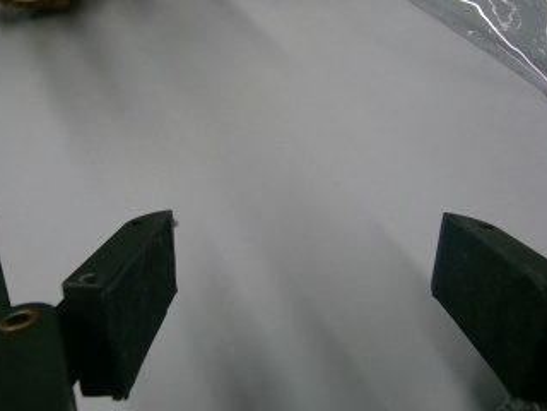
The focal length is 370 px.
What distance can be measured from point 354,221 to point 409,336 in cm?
5.0

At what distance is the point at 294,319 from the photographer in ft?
0.445

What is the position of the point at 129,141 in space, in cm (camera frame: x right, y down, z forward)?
(-7.3, -3.3, 18.7)

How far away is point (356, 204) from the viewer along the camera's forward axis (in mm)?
166

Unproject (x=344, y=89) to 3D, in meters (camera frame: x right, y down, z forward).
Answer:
(0.040, -0.066, 0.212)

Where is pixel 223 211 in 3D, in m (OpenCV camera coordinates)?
(-0.022, 0.003, 0.163)

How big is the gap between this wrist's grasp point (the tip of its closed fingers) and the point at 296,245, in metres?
0.042

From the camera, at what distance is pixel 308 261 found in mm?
149

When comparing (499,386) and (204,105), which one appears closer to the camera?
(499,386)

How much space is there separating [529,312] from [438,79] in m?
0.184

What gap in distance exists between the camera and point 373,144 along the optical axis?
18.7cm

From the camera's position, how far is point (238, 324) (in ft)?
0.440

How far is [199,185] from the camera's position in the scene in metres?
0.171

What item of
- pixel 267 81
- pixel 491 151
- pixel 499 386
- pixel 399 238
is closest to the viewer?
pixel 499 386

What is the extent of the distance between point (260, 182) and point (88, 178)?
0.081 metres

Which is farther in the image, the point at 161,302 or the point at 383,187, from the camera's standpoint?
the point at 383,187

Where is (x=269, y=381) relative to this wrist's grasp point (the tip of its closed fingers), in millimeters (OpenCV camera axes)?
(-9, 52, 11)

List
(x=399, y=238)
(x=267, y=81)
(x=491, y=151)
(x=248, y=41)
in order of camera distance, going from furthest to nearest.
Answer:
(x=248, y=41)
(x=267, y=81)
(x=491, y=151)
(x=399, y=238)

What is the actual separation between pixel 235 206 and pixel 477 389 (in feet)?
0.367

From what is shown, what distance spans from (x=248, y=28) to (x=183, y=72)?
0.061 metres

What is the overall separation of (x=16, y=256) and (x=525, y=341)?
0.171 meters

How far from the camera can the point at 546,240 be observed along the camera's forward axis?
156 mm

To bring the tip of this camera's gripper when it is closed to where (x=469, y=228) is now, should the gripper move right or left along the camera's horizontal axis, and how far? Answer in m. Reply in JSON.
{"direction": "right", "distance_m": 0.037}

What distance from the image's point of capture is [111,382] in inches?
2.63

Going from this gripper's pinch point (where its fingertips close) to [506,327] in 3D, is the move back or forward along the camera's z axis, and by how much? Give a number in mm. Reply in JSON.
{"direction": "back", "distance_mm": 39}

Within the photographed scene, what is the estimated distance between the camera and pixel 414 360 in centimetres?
12.8

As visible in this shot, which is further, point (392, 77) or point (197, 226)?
point (392, 77)
